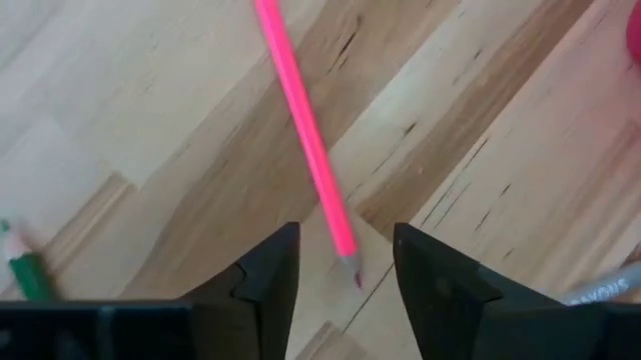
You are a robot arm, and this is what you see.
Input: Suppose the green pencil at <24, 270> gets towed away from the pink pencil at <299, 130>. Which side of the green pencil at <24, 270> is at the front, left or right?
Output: left
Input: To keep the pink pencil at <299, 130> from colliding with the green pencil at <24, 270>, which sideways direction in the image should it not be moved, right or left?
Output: left
